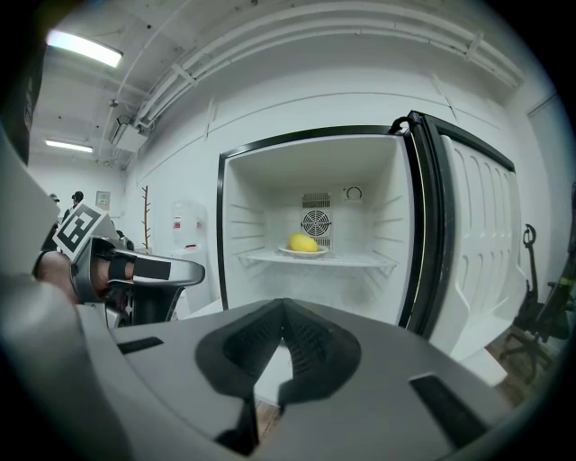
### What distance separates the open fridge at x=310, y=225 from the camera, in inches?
That's 17.1 in.

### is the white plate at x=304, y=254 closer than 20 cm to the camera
No

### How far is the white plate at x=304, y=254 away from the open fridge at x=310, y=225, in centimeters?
roughly 16.9 cm

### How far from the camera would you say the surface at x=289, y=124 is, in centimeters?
91.6 cm.

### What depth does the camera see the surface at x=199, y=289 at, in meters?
The depth is 1.160 m.

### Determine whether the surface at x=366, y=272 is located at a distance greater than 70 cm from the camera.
No

